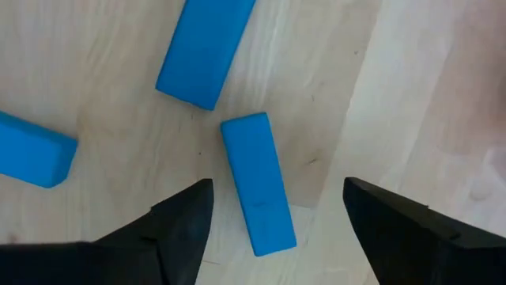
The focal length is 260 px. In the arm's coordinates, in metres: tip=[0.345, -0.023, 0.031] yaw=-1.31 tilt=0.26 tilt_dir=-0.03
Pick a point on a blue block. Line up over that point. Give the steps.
Blue block: at (258, 184)
Spot straight below the gripper: (272, 175)
Error right in the image ~ -0.007 m
Error up in the image ~ -0.004 m
Image right, in the arm's axes = (cos(yaw), sin(yaw)) = (cos(-1.31), sin(-1.31)) = (0.258, -0.966)
Image up, in the arm's axes = (-sin(yaw), cos(yaw)) = (0.966, 0.258)
Move = error right * image right + error up * image up = -0.007 * (0.258, -0.966) + (-0.004) * (0.966, 0.258) = (-0.006, 0.006) m
New position = tip + move = (0.345, -0.023) + (-0.006, 0.006) = (0.339, -0.017) m
Length of the move = sqrt((-0.006)**2 + 0.006**2) = 0.008 m
Lined up already (within 0.02 m)? 0.008 < 0.02, so yes
